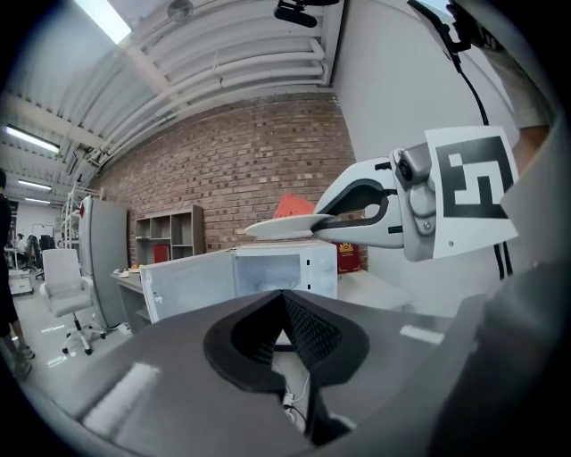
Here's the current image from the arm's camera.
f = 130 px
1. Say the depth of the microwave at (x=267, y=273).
about 78.7 cm
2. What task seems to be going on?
A robot gripper seems to be moving a plate into or out of an open microwave.
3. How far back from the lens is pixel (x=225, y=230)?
about 106.2 cm
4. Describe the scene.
This is a wide, fisheye view of an indoor workspace with a brick wall and exposed pipes on the ceiling. A white gripper holds a plate near a white appliance with its door open, and dark gripper jaws fill the foreground. On the left are a white office chair, a tall grey cabinet or fridge, shelves and part of a person.
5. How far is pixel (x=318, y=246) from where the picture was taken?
about 49.3 cm
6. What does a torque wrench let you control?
How tightly a bolt is turned
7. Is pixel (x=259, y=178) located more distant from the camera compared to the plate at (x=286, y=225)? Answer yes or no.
yes
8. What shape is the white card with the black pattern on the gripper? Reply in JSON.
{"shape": "square"}
